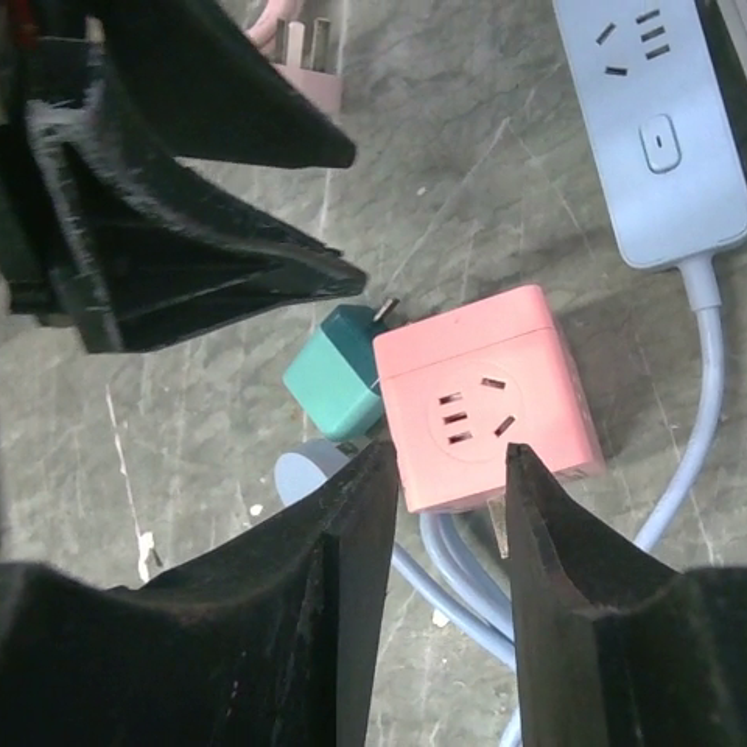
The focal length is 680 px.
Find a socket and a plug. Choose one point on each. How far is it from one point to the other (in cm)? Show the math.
Socket: pixel (638, 53), depth ≈ 22.4 cm
Plug: pixel (332, 380), depth ≈ 27.7 cm
Gap in the image plane ≈ 15.7 cm
Depth gap = 27.7 - 22.4 = 5.3 cm
Distance = √(gap in the image plane² + depth gap²) = √(15.7² + 5.3²) = 16.6 cm
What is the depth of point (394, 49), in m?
0.291
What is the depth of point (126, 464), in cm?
36.5
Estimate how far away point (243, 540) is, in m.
0.089
